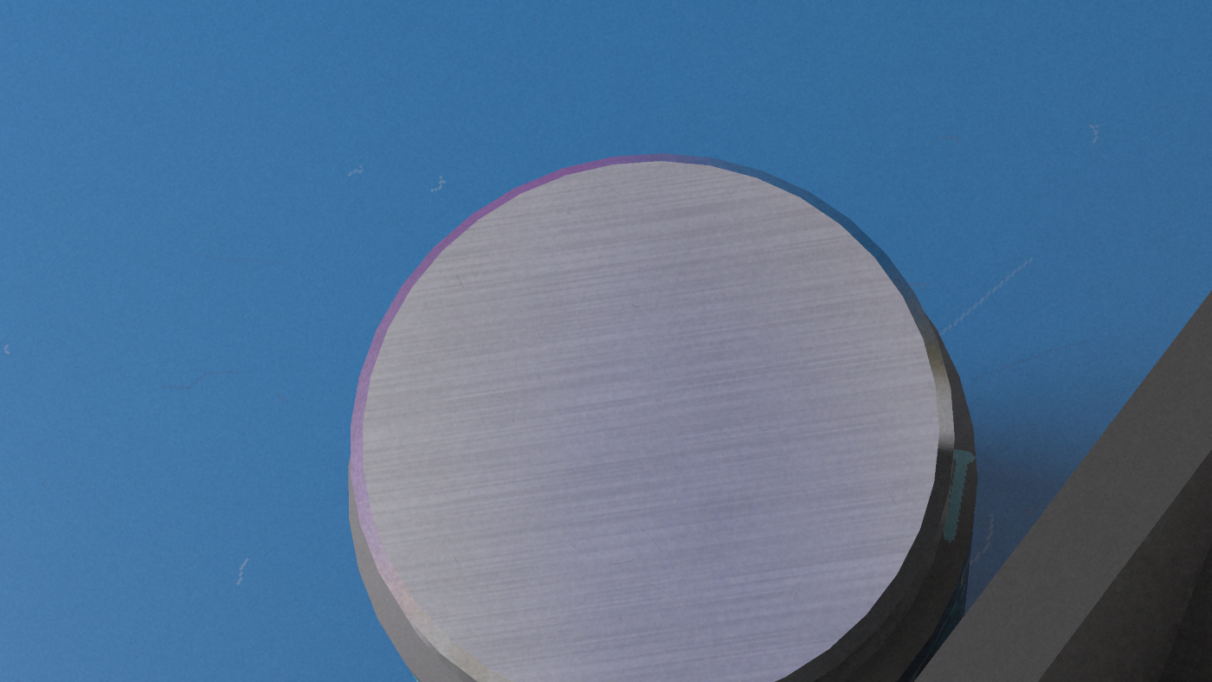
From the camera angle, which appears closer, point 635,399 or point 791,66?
point 635,399

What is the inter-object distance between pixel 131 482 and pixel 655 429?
0.164 meters

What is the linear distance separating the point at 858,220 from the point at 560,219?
5.47 inches

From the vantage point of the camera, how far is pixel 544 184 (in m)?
0.392

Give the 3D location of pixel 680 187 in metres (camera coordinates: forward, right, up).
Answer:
(0.390, 0.010, 0.021)

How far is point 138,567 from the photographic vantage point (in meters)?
0.510

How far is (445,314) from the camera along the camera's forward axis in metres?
0.387

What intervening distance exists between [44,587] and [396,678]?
0.213 feet

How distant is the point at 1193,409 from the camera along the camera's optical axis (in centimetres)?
32.6

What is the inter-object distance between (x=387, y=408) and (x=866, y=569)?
0.066 m

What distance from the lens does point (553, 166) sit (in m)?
0.528

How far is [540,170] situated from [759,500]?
165mm

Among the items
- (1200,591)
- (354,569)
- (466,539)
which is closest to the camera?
(466,539)

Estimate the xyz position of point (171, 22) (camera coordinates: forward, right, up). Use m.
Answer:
(0.545, -0.081, 0.060)

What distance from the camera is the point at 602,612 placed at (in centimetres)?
37.2

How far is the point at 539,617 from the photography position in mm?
372

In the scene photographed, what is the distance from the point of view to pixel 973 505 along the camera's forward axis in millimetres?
392

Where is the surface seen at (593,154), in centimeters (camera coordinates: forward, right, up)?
(52.9, -0.2, 3.4)

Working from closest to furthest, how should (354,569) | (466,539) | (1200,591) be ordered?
(466,539) < (1200,591) < (354,569)

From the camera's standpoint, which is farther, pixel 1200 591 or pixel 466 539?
pixel 1200 591

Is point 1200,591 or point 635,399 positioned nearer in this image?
point 635,399

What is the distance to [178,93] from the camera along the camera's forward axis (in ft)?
1.773

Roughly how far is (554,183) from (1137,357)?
0.501ft
